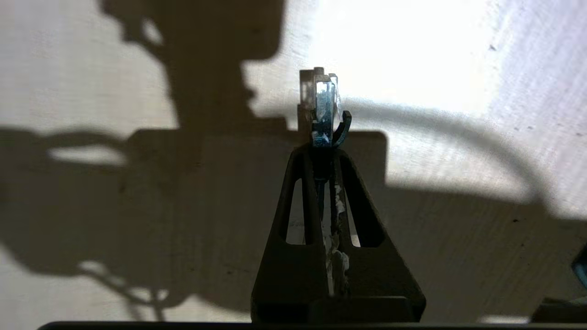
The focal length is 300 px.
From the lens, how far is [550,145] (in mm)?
136

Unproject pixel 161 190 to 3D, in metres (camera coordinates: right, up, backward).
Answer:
(-0.063, -0.010, -0.147)

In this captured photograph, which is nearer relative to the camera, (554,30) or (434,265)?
(554,30)

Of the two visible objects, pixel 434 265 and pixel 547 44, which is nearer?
pixel 547 44

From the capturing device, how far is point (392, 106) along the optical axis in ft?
0.424

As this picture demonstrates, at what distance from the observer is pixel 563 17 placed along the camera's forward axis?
0.374 feet

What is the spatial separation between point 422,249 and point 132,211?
154 millimetres

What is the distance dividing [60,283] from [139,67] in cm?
14.4

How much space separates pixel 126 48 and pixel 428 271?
0.185 m

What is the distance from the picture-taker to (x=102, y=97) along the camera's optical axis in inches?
5.03

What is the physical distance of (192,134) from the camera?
0.134 m

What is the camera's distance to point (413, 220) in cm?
15.5

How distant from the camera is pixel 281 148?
0.137 meters

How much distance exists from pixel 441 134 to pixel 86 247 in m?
0.192

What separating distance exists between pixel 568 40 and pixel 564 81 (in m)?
0.016

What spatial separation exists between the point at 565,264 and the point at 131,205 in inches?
9.22

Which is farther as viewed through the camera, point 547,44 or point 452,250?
point 452,250

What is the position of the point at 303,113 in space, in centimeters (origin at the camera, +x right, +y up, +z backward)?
(0.5, 2.4, -13.1)

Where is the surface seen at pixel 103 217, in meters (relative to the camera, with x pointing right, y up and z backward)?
(-0.098, -0.025, -0.156)

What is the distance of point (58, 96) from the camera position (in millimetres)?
129

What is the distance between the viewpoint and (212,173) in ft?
0.466
